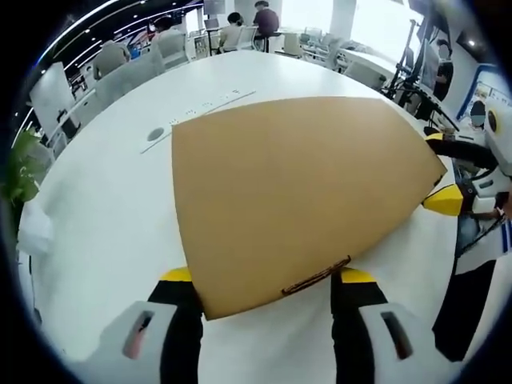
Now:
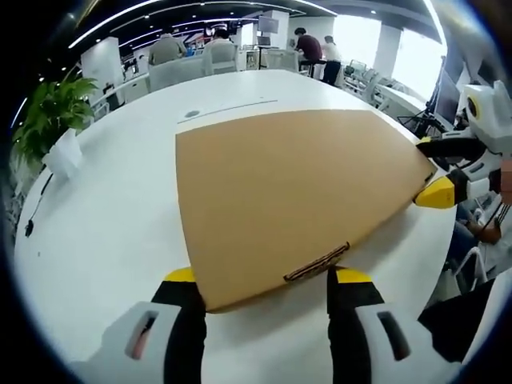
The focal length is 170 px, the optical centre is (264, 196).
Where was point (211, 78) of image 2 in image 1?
[166, 76]
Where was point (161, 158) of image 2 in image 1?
[142, 211]
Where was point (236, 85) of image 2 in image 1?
[199, 77]
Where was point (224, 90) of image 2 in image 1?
[187, 86]
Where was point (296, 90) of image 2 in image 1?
[270, 72]
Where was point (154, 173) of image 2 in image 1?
[142, 237]
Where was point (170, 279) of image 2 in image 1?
on the gripper
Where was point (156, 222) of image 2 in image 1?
hidden
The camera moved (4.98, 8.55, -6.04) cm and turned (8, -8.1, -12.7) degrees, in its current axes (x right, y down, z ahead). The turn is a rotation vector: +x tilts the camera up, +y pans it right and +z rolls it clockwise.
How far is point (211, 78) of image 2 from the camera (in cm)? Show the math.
In image 1: (166, 76)
Lens distortion: too large to triangulate
Estimated depth ≈ 73.8 cm
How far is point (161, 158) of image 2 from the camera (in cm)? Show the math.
In image 1: (142, 211)
Lens distortion: too large to triangulate
Estimated depth ≈ 27.4 cm
